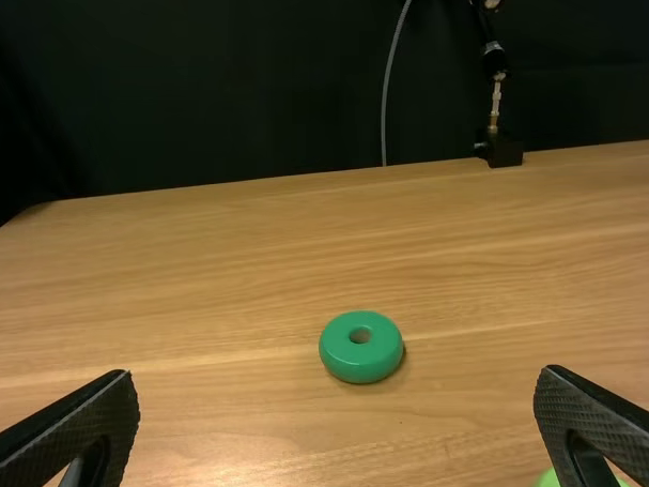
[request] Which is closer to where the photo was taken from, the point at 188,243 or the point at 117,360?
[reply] the point at 117,360
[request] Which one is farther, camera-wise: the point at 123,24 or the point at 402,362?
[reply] the point at 123,24
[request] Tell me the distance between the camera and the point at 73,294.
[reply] roughly 39 cm
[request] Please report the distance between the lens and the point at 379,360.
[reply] roughly 27 cm
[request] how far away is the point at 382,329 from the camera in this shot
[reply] roughly 29 cm
